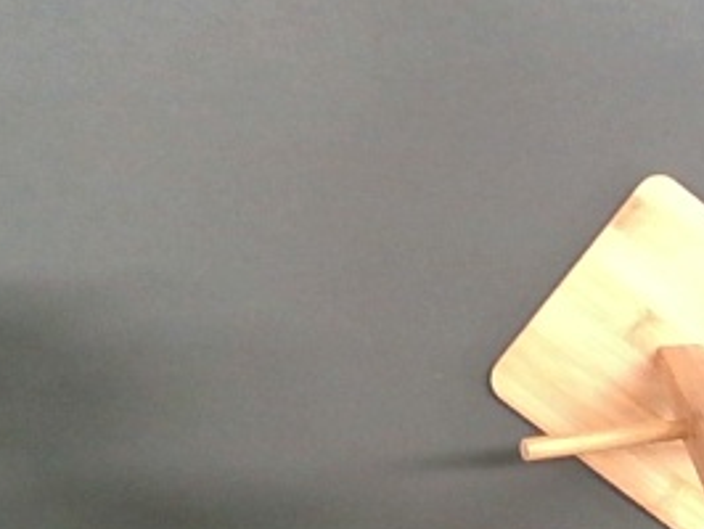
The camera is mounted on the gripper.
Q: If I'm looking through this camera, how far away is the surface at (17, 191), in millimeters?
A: 643 millimeters
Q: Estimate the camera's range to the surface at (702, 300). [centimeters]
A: 56.3 centimeters
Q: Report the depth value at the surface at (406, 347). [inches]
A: 24.0 inches
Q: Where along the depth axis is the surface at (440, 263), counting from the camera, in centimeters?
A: 60.1 centimeters
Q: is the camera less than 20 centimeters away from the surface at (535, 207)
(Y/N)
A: N
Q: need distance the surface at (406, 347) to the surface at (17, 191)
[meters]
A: 0.252 meters
